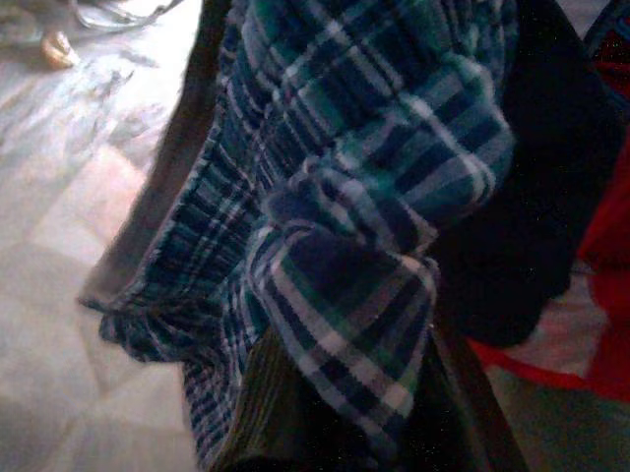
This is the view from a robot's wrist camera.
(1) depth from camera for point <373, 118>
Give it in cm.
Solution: Roughly 6.6 cm.
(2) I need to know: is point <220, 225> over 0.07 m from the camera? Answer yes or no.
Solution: yes
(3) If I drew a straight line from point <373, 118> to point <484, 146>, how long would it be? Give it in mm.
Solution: Just about 18 mm.
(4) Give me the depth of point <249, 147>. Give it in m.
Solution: 0.094 m from the camera.
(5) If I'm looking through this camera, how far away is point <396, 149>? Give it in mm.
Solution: The depth is 62 mm.
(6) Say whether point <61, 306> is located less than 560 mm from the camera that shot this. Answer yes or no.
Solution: no
